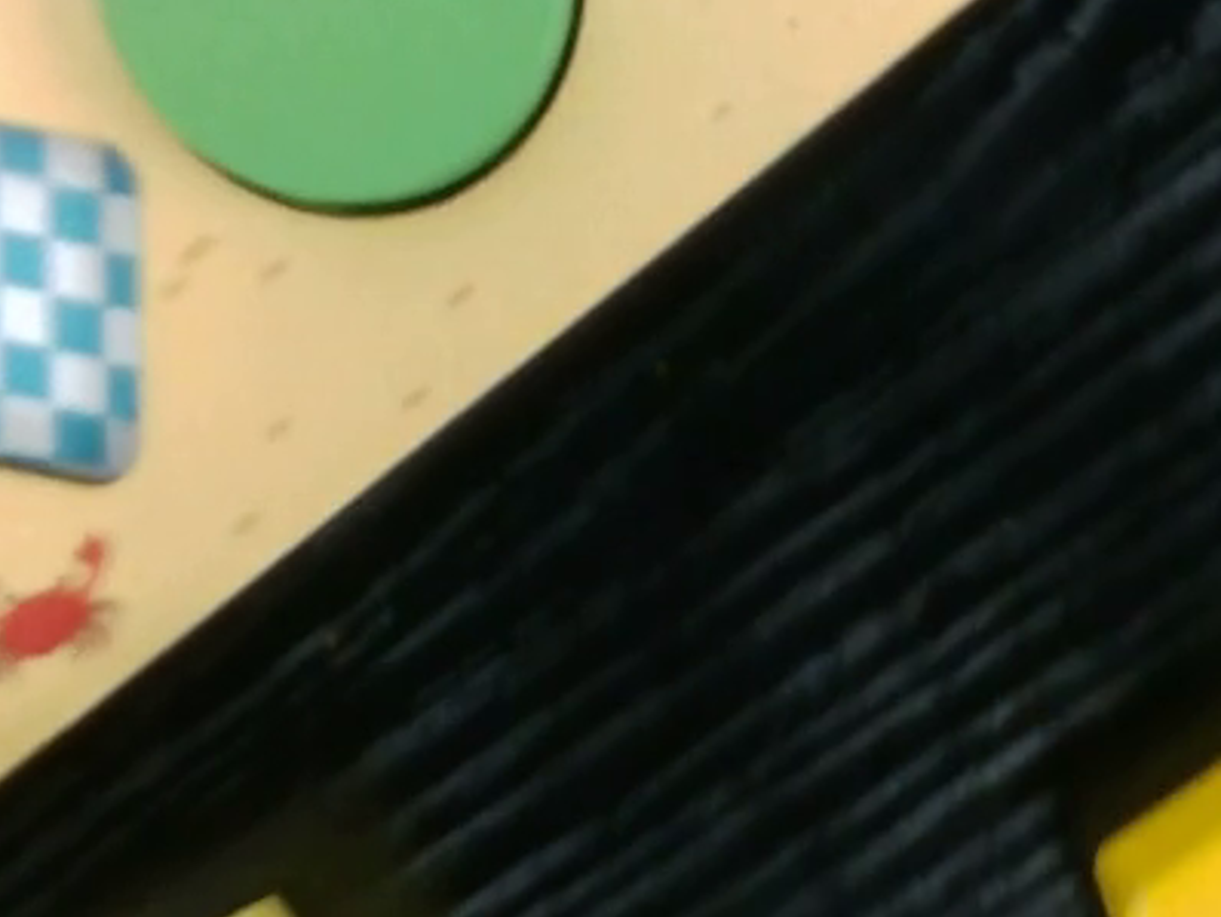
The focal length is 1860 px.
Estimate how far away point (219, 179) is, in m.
0.152
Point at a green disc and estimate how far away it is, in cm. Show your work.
Location: (342, 47)
Opposite edges: (127, 65), (566, 65)
Size in pixels = 566 - 127 = 439 px
Physical size ~ 3.3 cm
Distance = focal length * physical size / size in pixels = 1860 * 3.3 / 439 = 14.0 cm
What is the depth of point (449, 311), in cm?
15.3
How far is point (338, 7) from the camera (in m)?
0.142
